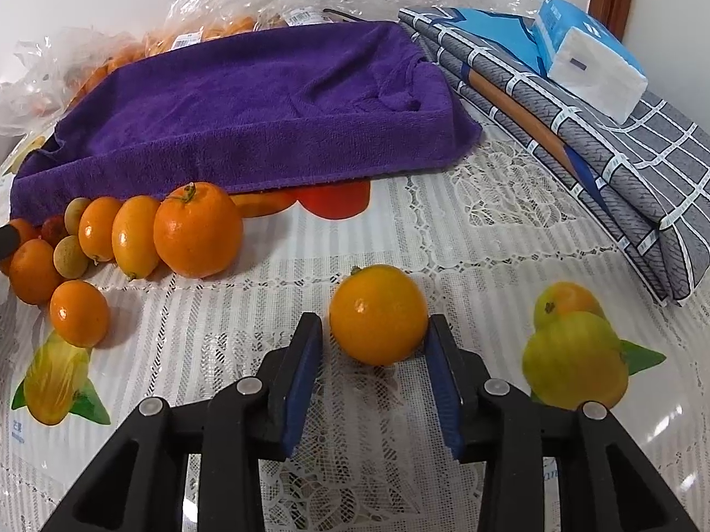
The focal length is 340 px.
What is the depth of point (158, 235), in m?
0.124
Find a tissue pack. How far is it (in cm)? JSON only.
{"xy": [589, 60], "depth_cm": 19.8}
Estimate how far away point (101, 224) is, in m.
0.132
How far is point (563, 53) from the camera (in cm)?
20.5
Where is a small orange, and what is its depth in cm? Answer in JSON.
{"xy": [378, 315], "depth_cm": 10.2}
